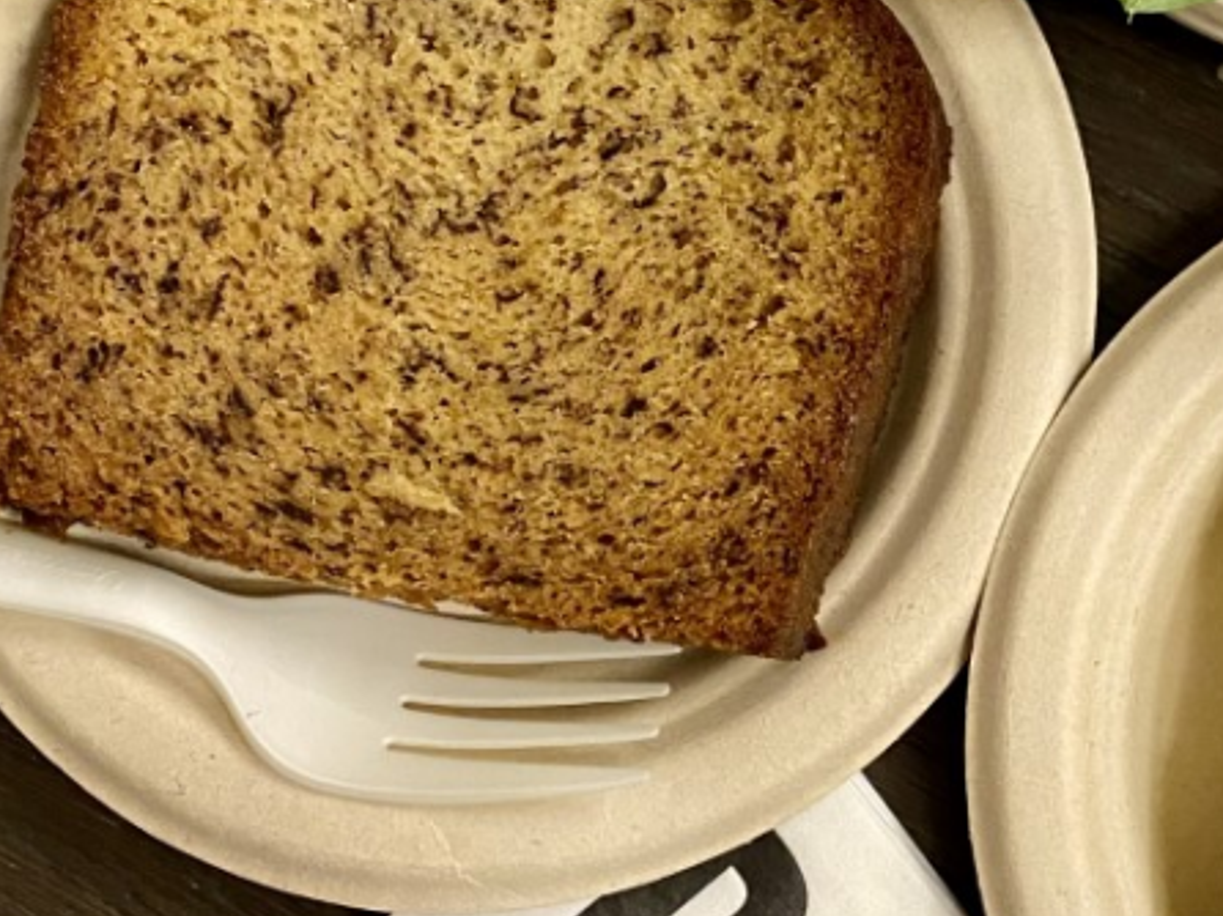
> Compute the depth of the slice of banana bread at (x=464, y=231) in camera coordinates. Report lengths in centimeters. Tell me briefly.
Roughly 42.0 centimeters.
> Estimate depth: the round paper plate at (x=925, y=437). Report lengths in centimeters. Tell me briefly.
Somewhere near 42.6 centimeters.
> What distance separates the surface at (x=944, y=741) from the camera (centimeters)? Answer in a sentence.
I'd estimate 43.1 centimeters.
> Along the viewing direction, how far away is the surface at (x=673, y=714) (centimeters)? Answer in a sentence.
The surface at (x=673, y=714) sits about 42.0 centimeters away.
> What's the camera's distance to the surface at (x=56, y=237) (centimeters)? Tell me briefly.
Close to 41.4 centimeters.
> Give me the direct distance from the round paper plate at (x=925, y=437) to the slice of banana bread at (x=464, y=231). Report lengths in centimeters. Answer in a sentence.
It comes to 6.2 centimeters.
